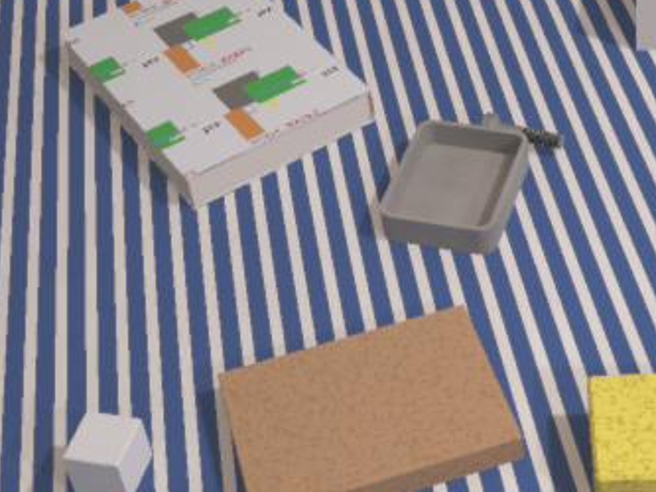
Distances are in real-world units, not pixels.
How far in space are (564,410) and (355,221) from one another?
0.223m

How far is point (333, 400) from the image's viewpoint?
2.960 feet

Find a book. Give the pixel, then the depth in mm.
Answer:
(217, 83), 1127 mm

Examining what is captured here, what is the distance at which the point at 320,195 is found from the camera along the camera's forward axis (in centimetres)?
106.6

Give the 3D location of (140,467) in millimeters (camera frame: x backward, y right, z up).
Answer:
(-904, -111, -132)

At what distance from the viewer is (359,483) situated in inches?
33.71

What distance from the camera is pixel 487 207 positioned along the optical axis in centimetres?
103.0

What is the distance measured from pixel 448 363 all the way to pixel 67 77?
1.519 ft

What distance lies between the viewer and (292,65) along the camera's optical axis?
113.1 cm

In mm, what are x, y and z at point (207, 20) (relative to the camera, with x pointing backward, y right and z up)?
(-1188, -97, 182)

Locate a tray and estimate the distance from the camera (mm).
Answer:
(456, 187), 1048 mm

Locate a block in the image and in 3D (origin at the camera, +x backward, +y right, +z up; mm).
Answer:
(107, 455), at (-878, -127, -121)

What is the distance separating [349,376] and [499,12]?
413 mm

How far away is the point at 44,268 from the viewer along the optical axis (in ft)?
3.446

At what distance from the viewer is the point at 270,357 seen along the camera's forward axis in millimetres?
962

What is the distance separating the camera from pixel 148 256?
1045 mm
